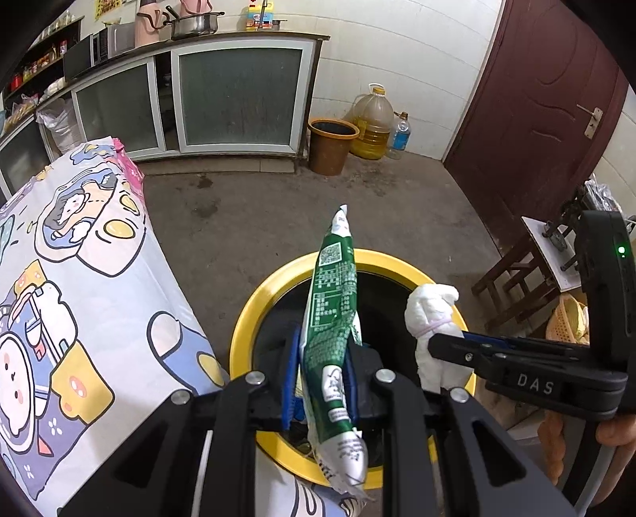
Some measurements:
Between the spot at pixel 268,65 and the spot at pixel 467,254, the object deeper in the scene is the spot at pixel 467,254.
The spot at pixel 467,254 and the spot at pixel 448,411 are 127.6cm apart.
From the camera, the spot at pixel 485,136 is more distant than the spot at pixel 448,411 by 110.5cm.
